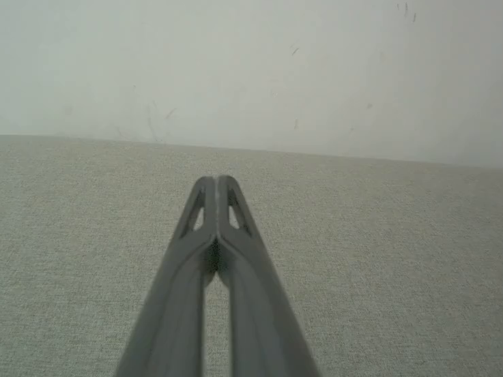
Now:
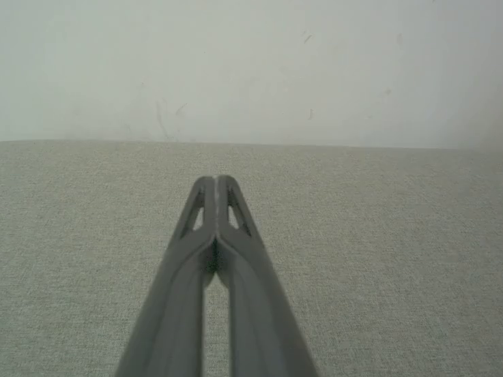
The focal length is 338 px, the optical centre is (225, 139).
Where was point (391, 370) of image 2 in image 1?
[359, 354]
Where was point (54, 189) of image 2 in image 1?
[42, 180]
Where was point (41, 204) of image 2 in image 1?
[29, 194]
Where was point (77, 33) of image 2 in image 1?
[73, 33]
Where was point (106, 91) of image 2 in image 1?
[97, 91]
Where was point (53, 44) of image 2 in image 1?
[48, 43]
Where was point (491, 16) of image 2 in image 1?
[467, 38]
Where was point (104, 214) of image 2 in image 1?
[91, 205]
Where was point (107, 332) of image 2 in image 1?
[90, 312]
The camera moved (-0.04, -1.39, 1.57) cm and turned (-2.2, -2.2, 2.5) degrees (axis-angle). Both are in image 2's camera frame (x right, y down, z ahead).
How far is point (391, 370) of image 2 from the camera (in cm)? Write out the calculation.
In image 1: (359, 354)
Lens distortion: too large to triangulate
Depth ≈ 19.8 cm
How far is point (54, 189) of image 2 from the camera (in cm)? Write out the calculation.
In image 1: (42, 180)
Lens distortion: small
Without the rotation = (42, 180) rotated by (2.2, 2.2, -2.5) degrees = (61, 174)
Shift in y = 174 − 189 = -15 px
Pixels from centre = 174 − 139 = 35 px
Depth = (focal length × move down − pixels from centre × move ahead) ÷ shift = (338 × (-1.39) − 35 × 1.57) ÷ (-15) = (-469.82 − 54.95) ÷ (-15) = -524.77 ÷ (-15) = 35.0 cm
